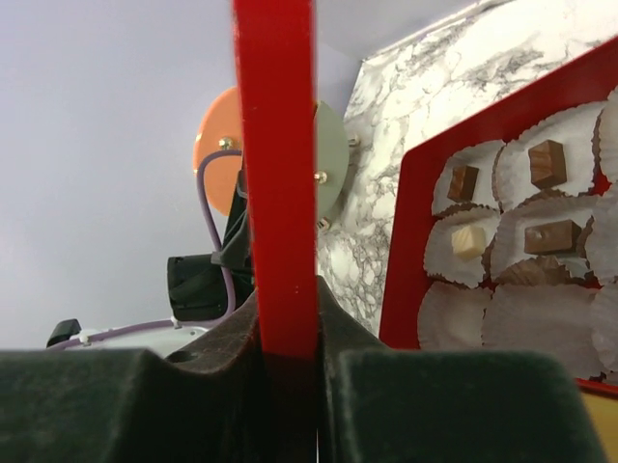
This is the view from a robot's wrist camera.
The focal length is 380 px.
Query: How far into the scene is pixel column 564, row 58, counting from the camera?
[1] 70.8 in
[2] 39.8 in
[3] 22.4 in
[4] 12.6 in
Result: 4
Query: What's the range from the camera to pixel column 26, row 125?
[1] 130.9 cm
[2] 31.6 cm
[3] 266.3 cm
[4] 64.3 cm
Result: 4
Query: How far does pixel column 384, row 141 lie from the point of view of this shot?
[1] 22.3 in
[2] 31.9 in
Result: 1
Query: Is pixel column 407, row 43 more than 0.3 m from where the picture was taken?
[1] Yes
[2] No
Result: 1
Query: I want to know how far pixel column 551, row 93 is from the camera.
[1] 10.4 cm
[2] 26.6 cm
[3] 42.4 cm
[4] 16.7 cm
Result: 2
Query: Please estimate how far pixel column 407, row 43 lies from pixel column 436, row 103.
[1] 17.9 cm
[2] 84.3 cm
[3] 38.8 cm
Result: 1
